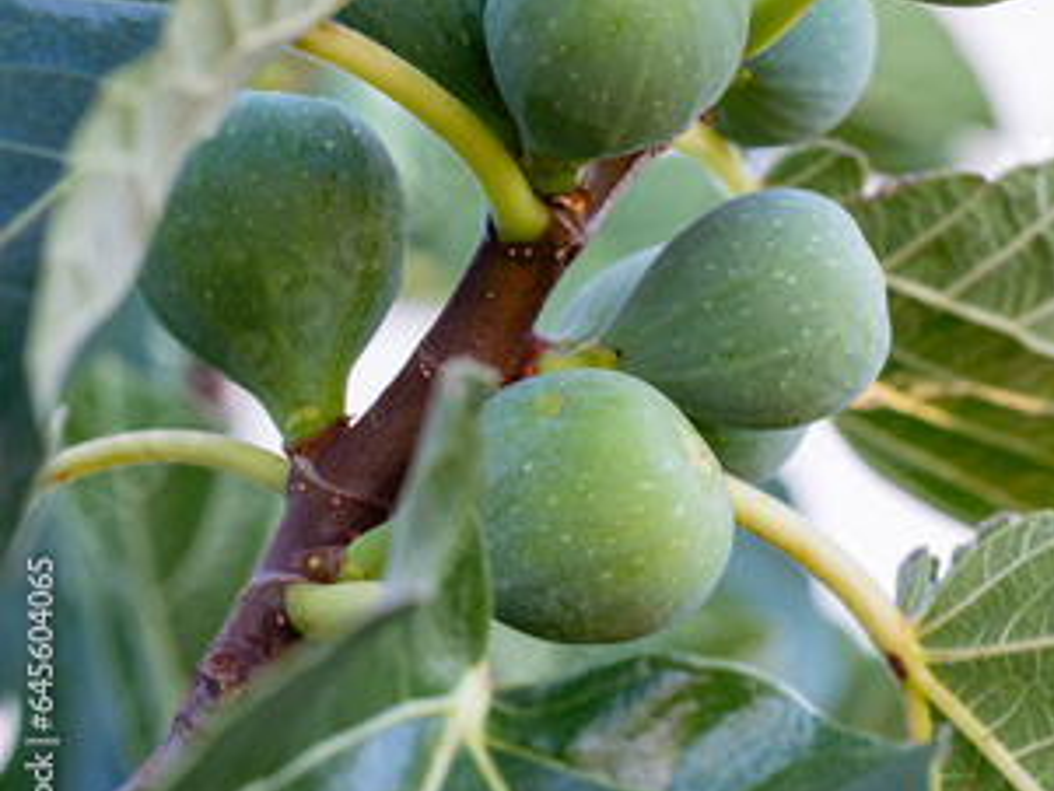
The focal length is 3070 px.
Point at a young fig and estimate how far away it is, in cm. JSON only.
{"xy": [281, 253], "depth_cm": 42.4}
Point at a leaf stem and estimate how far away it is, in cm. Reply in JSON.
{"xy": [877, 631], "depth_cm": 45.8}
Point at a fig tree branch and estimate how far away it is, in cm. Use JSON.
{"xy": [383, 449], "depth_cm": 41.4}
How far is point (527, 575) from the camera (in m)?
0.388
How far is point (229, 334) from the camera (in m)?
0.431
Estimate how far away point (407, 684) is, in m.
0.357
